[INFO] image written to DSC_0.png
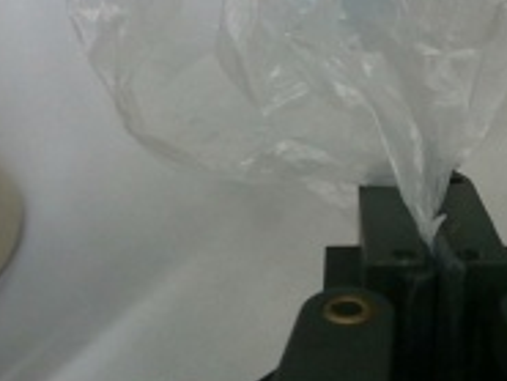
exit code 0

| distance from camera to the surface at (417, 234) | 87 mm |
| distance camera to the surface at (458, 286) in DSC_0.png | 75 mm |
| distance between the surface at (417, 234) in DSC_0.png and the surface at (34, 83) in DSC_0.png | 182 mm |
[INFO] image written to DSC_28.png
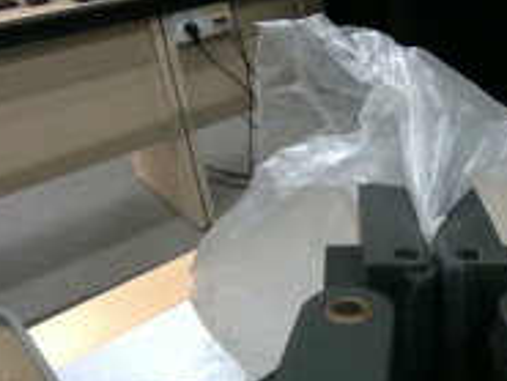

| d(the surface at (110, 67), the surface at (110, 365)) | 1333 mm |
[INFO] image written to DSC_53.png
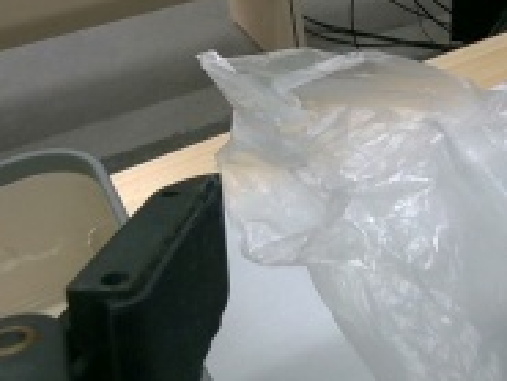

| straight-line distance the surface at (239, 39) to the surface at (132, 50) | 384 mm |
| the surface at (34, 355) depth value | 68 mm |
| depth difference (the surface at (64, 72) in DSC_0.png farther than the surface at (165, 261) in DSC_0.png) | 45 mm |
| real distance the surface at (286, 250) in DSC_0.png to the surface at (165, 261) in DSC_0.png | 36 mm |
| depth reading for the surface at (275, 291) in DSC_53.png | 333 mm |
